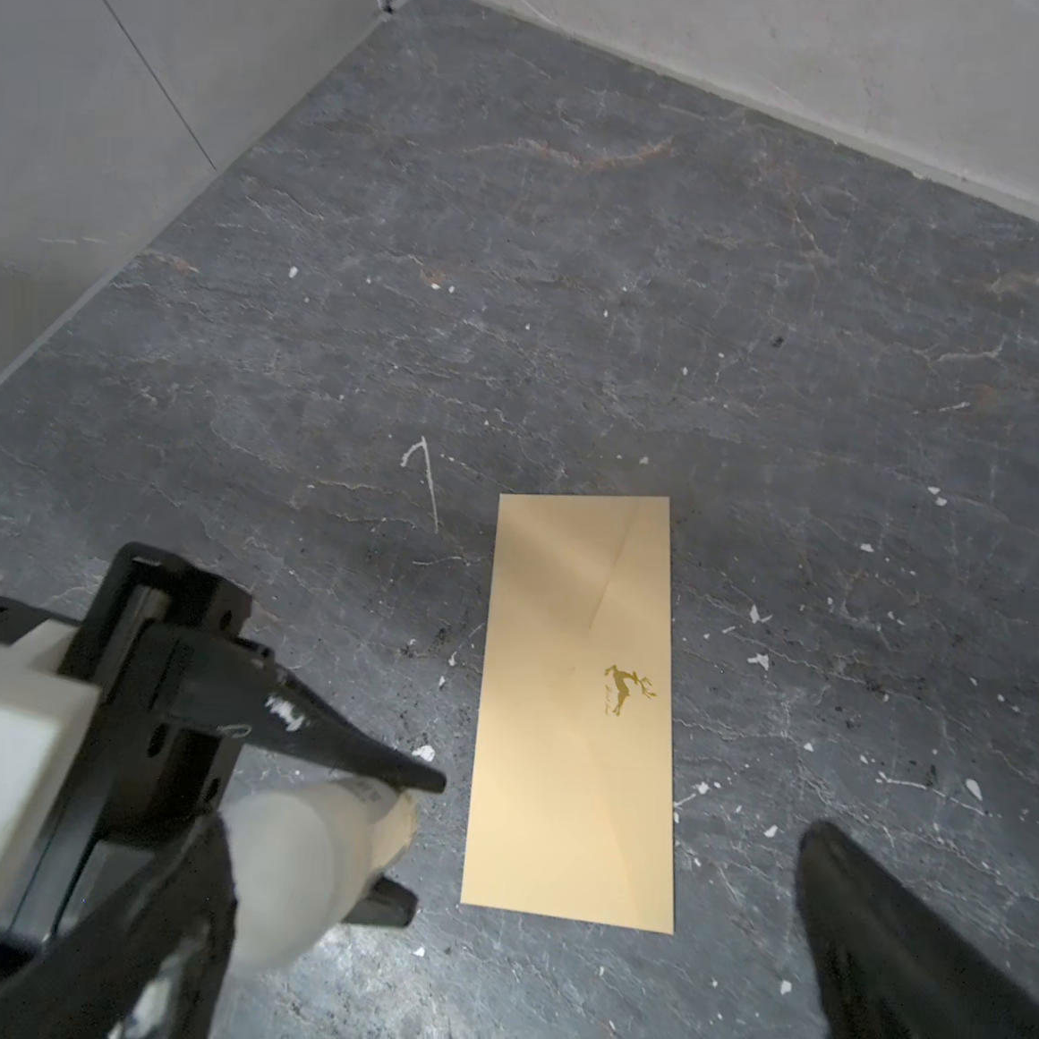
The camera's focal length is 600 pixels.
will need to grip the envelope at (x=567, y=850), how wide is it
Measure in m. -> 0.109 metres
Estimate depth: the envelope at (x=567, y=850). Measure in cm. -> 31.9 centimetres
